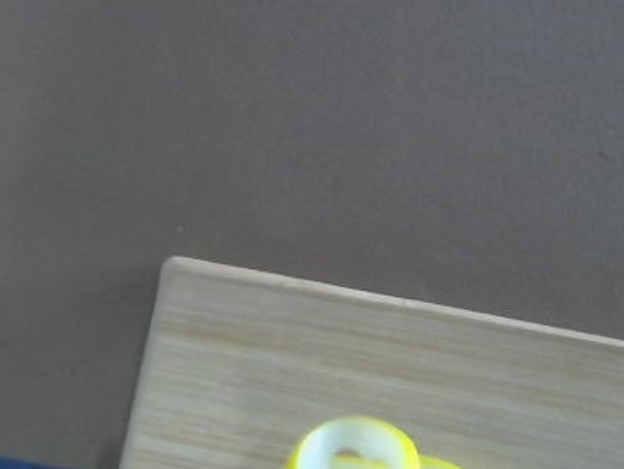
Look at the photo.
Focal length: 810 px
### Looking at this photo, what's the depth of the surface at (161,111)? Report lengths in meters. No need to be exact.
0.24 meters

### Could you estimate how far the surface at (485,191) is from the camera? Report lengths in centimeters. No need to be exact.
23 centimeters

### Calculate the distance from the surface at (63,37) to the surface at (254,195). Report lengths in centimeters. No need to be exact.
8 centimeters

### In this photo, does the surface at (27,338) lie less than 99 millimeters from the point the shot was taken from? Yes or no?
no

